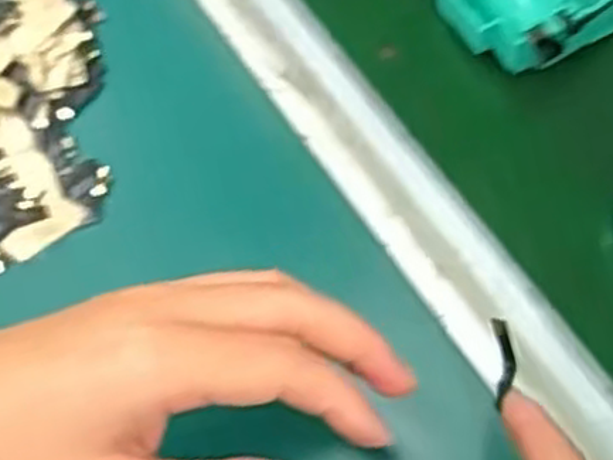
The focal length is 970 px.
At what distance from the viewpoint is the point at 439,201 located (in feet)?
1.417

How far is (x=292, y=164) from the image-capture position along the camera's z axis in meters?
0.443

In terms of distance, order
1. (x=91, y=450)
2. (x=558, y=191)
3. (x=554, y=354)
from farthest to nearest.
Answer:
(x=558, y=191) > (x=554, y=354) > (x=91, y=450)

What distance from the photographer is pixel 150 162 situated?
449 mm

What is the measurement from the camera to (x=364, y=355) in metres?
0.317

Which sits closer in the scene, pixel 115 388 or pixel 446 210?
pixel 115 388

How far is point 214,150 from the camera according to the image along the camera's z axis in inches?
17.71

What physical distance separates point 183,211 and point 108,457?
0.560 ft

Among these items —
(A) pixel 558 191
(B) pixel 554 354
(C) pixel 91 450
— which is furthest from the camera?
(A) pixel 558 191

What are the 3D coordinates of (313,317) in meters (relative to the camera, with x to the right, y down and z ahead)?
(0.002, 0.028, 0.312)

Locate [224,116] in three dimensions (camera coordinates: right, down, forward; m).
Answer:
(-0.038, -0.053, 0.456)

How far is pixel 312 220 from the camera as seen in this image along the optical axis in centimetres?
43.1

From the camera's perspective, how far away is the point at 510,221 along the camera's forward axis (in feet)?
1.506

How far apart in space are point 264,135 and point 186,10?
0.084m

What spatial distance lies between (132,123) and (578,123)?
0.698 feet

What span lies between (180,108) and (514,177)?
16.3 cm

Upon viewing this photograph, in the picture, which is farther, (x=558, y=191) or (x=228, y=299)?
(x=558, y=191)

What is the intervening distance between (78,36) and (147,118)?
55mm

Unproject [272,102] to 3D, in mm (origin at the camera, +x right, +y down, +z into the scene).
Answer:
(-16, -60, 456)

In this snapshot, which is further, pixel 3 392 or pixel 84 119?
pixel 84 119

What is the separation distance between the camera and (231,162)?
44.7 centimetres

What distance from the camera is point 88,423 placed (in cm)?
28.5

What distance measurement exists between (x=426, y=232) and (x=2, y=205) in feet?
0.619
